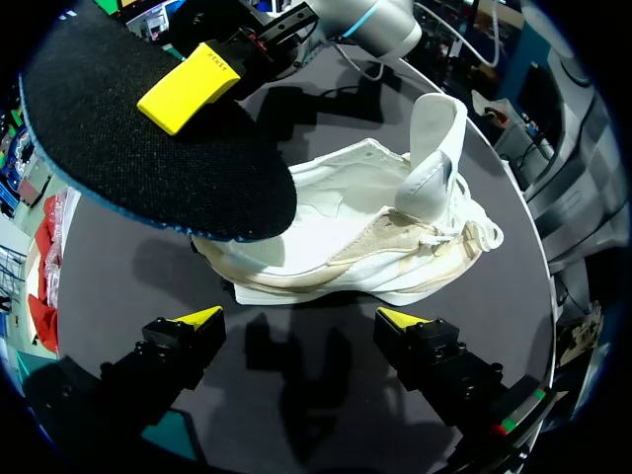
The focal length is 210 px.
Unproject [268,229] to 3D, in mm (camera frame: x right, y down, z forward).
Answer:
(-17, -2, 87)

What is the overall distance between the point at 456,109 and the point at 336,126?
0.876ft

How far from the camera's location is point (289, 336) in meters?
0.18

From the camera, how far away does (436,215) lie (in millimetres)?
104

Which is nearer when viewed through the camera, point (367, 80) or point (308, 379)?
point (308, 379)

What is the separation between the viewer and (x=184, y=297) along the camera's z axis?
190 millimetres

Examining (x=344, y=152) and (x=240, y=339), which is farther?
(x=240, y=339)

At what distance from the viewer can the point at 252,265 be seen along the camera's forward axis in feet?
0.40

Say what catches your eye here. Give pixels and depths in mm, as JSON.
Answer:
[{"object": "shoe", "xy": [395, 237], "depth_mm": 114}, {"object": "insole", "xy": [148, 148], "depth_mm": 50}]

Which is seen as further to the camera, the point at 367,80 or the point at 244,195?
the point at 367,80

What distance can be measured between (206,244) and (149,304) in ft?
0.52

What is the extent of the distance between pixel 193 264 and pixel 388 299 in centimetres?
20.6

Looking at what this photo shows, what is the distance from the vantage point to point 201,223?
0.06 metres

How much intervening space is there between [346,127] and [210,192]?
11.62 inches

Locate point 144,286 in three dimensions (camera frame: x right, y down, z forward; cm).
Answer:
(-19.8, 6.3, 19.2)

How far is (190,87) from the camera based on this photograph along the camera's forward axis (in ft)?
0.18

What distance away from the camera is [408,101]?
35.9 centimetres

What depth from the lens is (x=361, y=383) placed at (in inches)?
6.18
